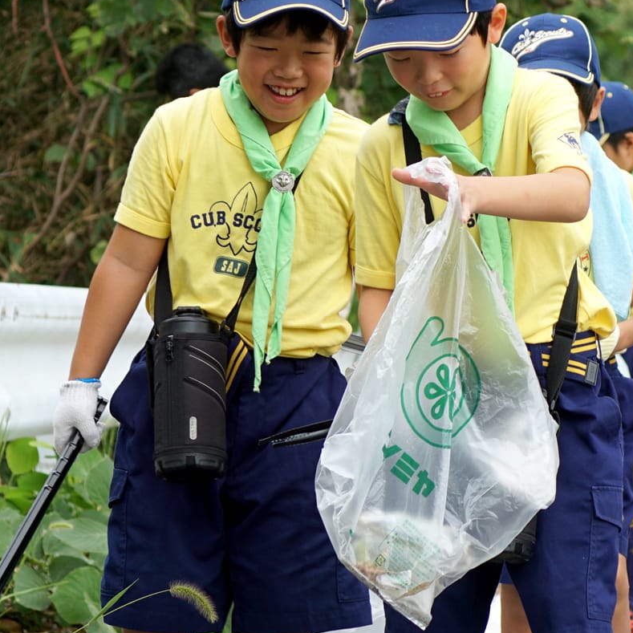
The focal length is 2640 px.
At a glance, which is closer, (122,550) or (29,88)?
(122,550)

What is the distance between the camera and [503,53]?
18.3ft

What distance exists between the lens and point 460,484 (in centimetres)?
511

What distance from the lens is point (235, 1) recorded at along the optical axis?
19.7 ft

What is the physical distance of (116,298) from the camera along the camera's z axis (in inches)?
248

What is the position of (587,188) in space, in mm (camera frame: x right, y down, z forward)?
(522, -247, 5067)

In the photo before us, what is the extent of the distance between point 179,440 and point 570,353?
0.90 m

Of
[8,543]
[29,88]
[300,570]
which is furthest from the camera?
[29,88]

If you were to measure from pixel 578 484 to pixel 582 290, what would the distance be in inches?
17.9

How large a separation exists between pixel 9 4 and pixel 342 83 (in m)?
2.53

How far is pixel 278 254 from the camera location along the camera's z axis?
6.01 meters

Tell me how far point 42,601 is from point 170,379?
243 centimetres

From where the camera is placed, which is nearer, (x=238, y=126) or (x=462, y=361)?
(x=462, y=361)

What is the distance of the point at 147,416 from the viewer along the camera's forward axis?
614 centimetres

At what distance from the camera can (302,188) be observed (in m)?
6.17

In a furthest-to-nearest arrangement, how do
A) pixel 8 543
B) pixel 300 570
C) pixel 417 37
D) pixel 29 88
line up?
pixel 29 88 → pixel 8 543 → pixel 300 570 → pixel 417 37

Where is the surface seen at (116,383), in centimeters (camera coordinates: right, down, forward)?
(-72, 24, 957)

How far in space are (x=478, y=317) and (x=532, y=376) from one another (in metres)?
0.16

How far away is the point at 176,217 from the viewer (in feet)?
20.2

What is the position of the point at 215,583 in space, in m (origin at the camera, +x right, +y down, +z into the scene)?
(-0.23, 0.62, 6.11)

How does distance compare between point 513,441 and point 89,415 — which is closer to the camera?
point 513,441

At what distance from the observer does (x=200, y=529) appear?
239 inches

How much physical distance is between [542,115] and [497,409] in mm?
618
